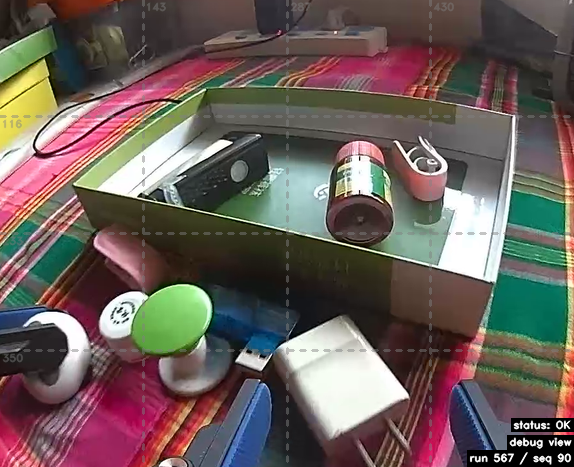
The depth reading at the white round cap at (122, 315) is 0.162 m.
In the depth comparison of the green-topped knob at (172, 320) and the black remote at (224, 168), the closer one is the green-topped knob.
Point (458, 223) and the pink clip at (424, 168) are 0.044 m apart.
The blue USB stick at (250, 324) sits 0.153 m from the camera.
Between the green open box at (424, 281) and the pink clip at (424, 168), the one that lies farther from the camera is the pink clip.
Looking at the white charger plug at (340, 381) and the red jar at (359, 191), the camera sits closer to the white charger plug.
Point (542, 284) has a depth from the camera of 0.157 m.
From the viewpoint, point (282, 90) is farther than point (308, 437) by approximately 0.159 m.
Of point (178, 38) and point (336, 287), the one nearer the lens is point (336, 287).
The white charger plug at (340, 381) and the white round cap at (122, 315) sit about 0.100 m from each other.
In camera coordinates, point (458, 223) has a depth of 0.195 m.
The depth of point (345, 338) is 0.134 m.
